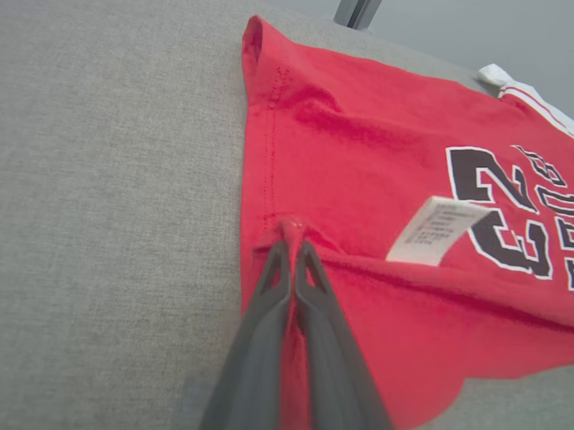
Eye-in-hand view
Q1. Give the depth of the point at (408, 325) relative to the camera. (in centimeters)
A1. The depth is 14.5 centimeters.

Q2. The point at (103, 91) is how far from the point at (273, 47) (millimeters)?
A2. They're about 105 millimeters apart.

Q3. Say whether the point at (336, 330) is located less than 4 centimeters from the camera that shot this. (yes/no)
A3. no

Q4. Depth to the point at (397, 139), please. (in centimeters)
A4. Somewhere near 20.4 centimeters.

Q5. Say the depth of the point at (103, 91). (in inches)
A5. It's 6.8 inches away.

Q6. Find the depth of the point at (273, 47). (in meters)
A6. Roughly 0.186 meters.

